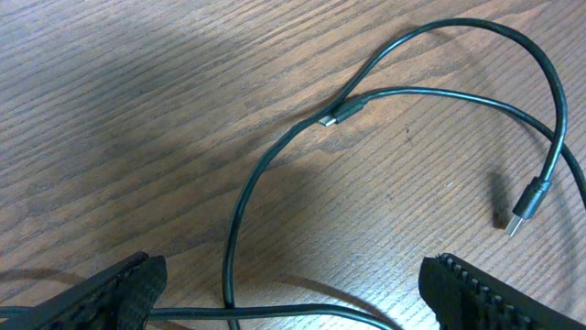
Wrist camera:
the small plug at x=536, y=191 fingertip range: 148 millimetres.
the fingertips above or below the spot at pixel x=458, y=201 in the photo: Below.
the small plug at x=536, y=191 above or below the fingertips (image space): Above.
